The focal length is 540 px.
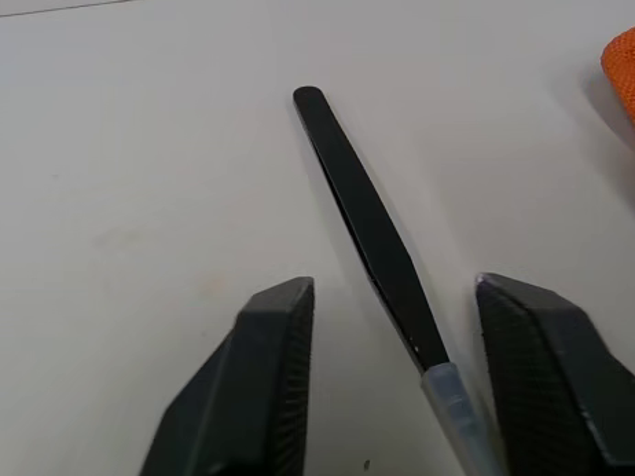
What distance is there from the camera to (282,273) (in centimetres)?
10.5

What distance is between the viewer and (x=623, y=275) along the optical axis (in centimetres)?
10.2

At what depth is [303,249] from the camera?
0.355 feet

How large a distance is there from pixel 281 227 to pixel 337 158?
0.023 meters

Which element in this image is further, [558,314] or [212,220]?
[212,220]

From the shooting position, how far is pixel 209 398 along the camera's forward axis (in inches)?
2.55

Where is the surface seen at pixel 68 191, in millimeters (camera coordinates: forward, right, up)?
(122, -55, 10)

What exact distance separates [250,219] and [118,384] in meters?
0.041

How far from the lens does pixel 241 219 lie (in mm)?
114

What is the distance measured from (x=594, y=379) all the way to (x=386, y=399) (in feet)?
0.121

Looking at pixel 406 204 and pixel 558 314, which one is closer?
pixel 558 314

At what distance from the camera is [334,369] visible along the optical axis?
9.4cm

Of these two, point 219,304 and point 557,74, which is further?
point 557,74

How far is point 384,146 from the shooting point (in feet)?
0.414

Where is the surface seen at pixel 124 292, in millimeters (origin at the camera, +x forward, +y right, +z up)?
(103, -36, -10)

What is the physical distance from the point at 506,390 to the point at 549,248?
0.037m

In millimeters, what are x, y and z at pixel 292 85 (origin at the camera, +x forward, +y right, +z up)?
(144, -7, 40)

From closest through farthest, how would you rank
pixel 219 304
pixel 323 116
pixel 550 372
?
1. pixel 550 372
2. pixel 219 304
3. pixel 323 116

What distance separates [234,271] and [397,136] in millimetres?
52

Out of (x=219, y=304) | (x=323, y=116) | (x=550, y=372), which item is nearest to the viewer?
(x=550, y=372)

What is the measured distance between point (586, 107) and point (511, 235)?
5.0cm

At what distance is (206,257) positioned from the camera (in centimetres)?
10.8

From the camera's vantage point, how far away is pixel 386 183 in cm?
11.8
